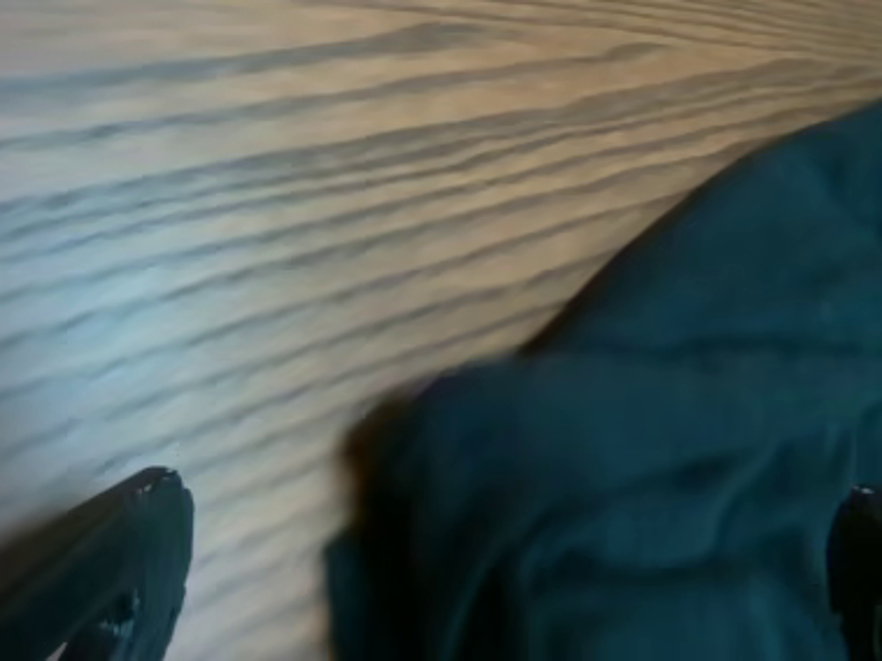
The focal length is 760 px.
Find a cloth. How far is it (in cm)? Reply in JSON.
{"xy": [818, 345], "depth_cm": 20.8}
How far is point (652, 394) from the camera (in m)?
0.169
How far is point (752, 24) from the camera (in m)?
0.280
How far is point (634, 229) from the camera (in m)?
0.214
